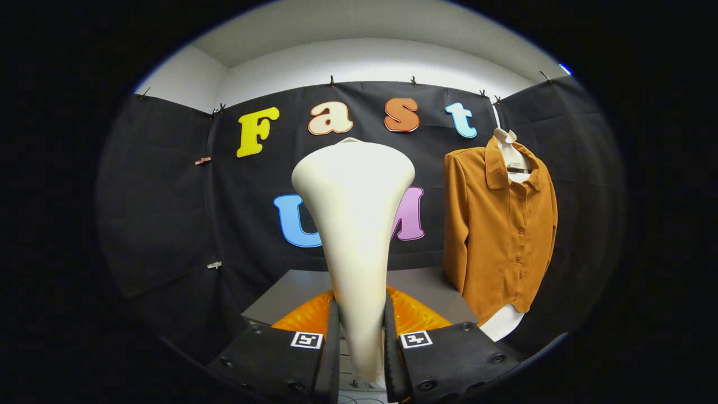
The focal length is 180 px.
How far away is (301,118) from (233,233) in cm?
83.2

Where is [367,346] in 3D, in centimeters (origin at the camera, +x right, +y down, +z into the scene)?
(0.2, 11.1, 9.4)

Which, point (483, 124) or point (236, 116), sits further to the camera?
point (483, 124)

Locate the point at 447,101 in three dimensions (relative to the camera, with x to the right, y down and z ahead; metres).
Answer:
(0.561, -0.835, 0.937)

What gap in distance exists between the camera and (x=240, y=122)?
2.666 ft

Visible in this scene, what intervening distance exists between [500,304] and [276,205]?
106.4 centimetres

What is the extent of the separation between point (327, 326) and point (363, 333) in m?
0.03

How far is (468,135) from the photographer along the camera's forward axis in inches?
37.05

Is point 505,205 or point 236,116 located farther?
point 236,116

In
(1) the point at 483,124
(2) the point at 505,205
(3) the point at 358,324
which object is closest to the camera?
(3) the point at 358,324

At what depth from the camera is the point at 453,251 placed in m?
0.42

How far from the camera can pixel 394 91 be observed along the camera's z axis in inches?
35.46

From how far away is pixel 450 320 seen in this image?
283mm

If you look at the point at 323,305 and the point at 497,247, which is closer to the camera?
the point at 323,305

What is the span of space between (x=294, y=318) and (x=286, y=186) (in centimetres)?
88.5

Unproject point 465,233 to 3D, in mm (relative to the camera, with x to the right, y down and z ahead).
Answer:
(236, 64, 380)

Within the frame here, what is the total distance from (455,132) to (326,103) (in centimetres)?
79.1

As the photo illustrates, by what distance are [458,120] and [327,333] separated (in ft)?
4.22

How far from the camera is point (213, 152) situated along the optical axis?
81.2 cm

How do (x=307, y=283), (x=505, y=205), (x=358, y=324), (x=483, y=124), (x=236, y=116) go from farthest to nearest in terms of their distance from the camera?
(x=483, y=124)
(x=236, y=116)
(x=307, y=283)
(x=505, y=205)
(x=358, y=324)

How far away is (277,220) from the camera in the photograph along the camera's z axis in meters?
0.88

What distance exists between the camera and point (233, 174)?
834mm

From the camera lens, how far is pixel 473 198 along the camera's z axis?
0.38 m
